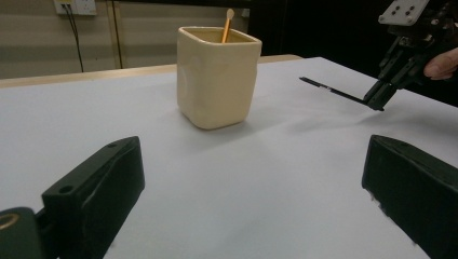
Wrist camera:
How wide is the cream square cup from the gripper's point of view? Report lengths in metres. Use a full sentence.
The real-world width of the cream square cup is close to 0.096 meters.
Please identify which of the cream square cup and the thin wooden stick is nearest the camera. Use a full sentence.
Depth-wise, of the cream square cup and the thin wooden stick, the nearer is the cream square cup.
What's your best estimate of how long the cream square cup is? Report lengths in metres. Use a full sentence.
The length of the cream square cup is about 0.136 meters.
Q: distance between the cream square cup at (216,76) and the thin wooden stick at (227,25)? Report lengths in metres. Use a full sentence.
The Euclidean distance from the cream square cup to the thin wooden stick measures 0.097 meters.
